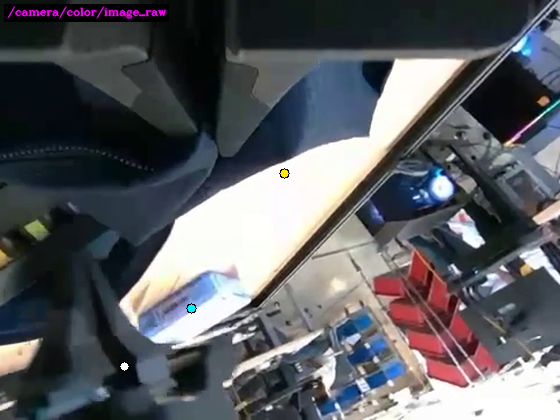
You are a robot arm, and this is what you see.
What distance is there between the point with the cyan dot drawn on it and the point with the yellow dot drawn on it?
26.3 cm

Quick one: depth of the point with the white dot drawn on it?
20.3 cm

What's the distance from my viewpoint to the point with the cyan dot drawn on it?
56.6 cm

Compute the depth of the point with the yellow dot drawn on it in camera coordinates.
45.5 cm

